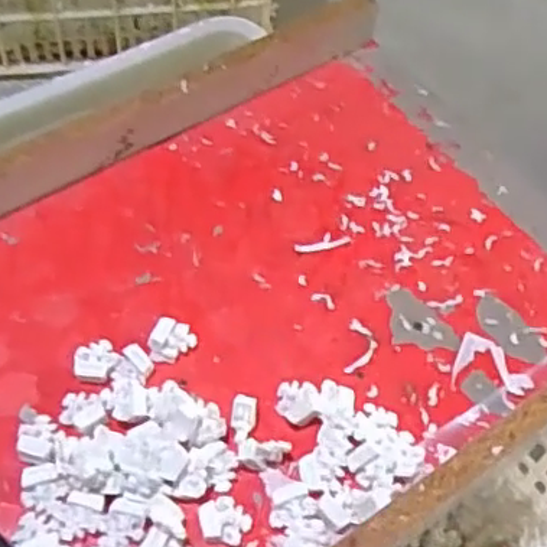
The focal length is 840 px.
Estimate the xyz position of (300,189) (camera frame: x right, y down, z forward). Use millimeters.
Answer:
(21, -66, 654)

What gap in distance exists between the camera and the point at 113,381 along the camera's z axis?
54.5 centimetres

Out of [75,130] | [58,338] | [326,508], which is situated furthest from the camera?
[75,130]

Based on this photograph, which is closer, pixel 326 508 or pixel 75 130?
pixel 326 508

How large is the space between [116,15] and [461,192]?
610 millimetres

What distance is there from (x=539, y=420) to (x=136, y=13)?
784 mm

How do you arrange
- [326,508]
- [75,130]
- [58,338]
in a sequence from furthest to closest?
[75,130] > [58,338] > [326,508]

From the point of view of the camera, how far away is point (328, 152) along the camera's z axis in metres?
0.681

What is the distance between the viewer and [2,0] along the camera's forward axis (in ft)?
3.392

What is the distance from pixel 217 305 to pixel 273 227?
0.080 metres

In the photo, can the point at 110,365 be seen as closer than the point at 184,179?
Yes

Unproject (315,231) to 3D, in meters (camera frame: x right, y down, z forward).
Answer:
(0.031, -0.032, 0.632)

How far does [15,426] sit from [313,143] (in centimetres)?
32.2

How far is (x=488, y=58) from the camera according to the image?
122.3 cm

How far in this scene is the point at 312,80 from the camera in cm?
71.8

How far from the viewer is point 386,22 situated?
123.9 centimetres

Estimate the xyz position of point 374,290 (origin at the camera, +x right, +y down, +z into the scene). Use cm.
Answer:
(7.3, 1.2, 60.8)

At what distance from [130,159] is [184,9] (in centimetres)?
48.8

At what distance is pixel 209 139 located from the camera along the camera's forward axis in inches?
26.57

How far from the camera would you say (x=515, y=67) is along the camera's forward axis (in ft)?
3.980

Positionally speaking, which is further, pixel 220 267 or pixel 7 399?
pixel 220 267

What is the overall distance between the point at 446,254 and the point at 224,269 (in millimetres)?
168

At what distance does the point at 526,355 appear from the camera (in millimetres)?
584
